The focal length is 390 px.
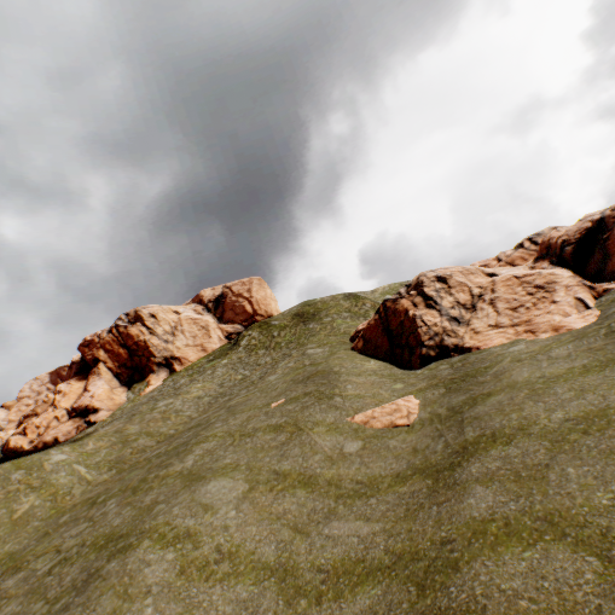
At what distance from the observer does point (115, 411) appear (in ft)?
137

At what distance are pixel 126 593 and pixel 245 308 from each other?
46.5m

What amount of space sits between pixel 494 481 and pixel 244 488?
803 centimetres

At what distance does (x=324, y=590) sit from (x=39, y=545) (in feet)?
44.2

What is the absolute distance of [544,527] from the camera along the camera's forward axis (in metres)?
6.71

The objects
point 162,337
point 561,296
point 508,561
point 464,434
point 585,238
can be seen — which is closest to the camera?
point 508,561

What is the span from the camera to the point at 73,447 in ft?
83.4

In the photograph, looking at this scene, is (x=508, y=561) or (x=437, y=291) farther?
(x=437, y=291)

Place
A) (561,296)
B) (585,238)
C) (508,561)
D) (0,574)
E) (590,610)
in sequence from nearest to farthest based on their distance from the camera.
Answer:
(590,610), (508,561), (0,574), (561,296), (585,238)

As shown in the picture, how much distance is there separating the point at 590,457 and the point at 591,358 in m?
5.81

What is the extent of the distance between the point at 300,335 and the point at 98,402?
22327 millimetres

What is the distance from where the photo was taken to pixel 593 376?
11.0 metres

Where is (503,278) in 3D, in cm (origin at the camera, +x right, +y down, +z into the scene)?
(1227, -179, 2349)

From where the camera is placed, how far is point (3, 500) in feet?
64.8

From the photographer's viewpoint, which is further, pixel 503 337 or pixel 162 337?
pixel 162 337

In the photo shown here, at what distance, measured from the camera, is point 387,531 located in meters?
9.13

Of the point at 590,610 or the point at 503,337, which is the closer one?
the point at 590,610

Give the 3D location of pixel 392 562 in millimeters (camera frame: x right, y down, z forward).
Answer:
(1763, 5269, 8054)

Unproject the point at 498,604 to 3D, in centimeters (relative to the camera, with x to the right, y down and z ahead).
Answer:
(284, 442, 572)

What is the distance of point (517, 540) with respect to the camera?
21.9ft

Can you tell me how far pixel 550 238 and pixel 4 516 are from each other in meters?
33.5

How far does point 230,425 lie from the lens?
20154mm

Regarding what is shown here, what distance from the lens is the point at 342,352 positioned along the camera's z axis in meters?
28.9
